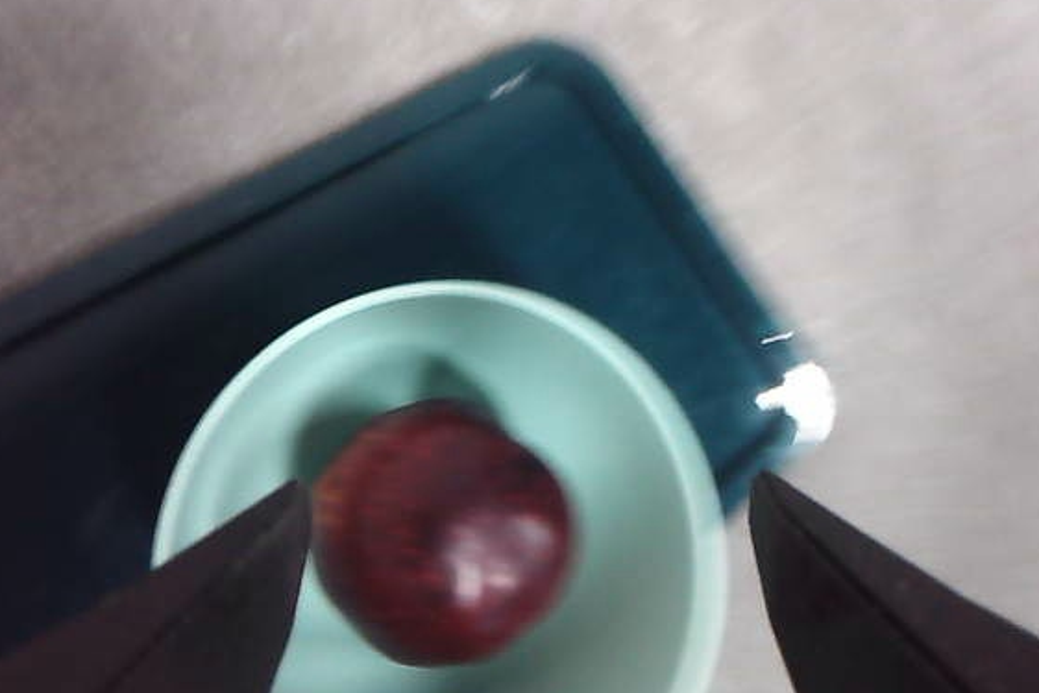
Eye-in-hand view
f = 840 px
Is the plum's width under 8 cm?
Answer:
yes
